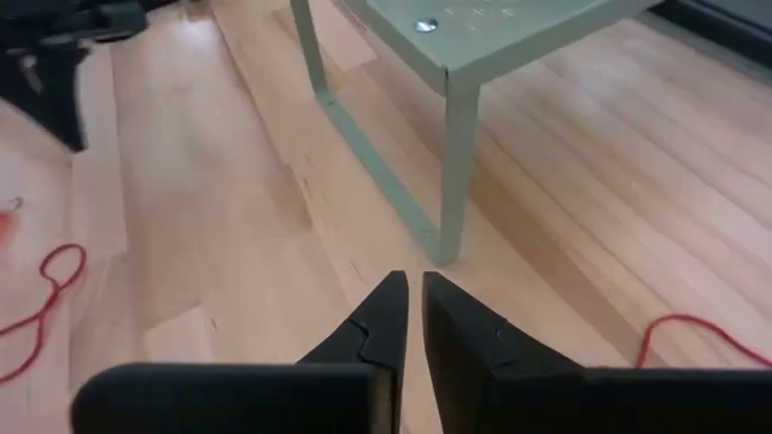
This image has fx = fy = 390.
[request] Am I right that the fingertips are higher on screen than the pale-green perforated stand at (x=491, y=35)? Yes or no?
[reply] No.
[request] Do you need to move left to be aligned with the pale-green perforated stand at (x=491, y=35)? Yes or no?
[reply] No.
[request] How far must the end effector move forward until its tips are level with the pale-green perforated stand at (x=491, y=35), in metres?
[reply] 0.06 metres.
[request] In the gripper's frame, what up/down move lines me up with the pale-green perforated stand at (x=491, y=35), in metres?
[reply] 0.07 metres up.
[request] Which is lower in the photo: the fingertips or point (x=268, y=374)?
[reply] Point (x=268, y=374).
